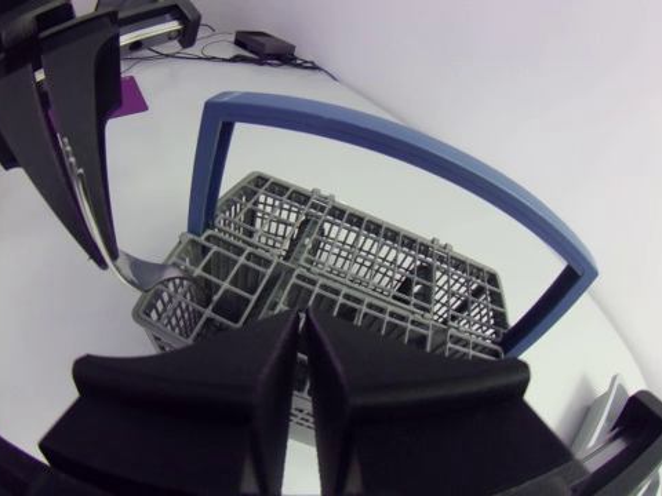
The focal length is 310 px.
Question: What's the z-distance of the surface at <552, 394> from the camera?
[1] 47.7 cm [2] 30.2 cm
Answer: [2] 30.2 cm

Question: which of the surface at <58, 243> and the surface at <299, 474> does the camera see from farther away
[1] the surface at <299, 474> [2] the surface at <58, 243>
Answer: [2] the surface at <58, 243>

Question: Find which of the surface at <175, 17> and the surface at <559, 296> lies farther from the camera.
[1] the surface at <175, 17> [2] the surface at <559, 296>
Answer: [2] the surface at <559, 296>

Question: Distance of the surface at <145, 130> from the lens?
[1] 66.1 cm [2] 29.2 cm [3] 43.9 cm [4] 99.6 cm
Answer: [3] 43.9 cm

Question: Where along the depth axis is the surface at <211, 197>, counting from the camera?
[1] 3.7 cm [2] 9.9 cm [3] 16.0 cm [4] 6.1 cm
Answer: [3] 16.0 cm

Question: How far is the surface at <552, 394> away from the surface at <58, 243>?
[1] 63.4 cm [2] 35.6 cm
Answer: [1] 63.4 cm

